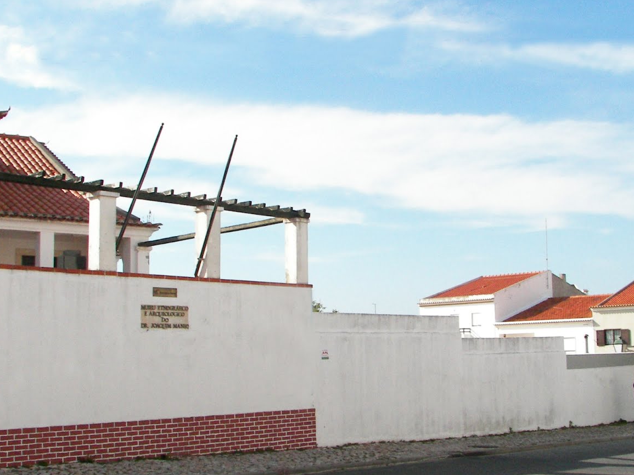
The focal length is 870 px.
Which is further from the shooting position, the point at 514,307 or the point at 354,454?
the point at 514,307

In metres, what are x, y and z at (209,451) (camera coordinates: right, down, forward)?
(-1.91, 3.81, 15.63)

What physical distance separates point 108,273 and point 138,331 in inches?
43.9

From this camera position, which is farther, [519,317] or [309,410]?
[519,317]

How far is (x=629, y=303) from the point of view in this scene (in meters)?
54.2

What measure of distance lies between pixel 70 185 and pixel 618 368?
18.0 m

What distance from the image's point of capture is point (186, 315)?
51.1 ft

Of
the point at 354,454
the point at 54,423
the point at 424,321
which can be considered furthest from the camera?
the point at 424,321

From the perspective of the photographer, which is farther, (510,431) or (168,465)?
(510,431)

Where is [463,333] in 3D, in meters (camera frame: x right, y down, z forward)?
(9.54, 6.23, 57.10)

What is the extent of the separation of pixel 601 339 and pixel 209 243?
43873 millimetres

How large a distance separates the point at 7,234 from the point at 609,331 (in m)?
42.2

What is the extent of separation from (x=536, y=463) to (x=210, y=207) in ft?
24.7

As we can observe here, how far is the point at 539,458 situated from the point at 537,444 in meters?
2.75

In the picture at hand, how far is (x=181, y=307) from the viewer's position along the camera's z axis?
15515mm

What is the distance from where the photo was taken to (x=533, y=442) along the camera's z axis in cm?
1943

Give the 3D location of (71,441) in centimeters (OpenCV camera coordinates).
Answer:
(-389, 323, 1387)

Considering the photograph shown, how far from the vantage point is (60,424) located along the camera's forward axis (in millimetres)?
13767

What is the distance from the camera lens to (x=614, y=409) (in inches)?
1014

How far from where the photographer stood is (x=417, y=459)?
628 inches

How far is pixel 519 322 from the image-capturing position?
58114mm

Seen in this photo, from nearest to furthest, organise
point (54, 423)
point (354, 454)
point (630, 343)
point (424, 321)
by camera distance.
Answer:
point (54, 423), point (354, 454), point (424, 321), point (630, 343)

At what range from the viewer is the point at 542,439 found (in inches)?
800
